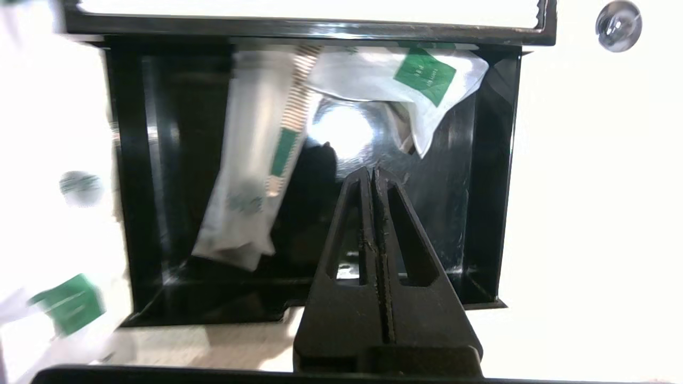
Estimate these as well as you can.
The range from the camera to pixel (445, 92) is 7 in.
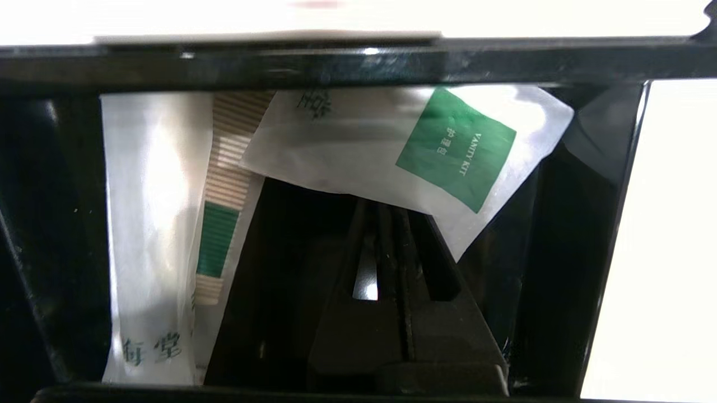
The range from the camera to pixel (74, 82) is 3 in.
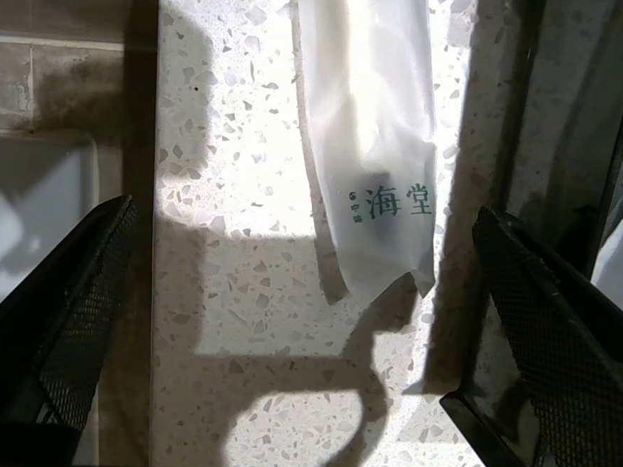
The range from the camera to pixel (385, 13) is 5 in.
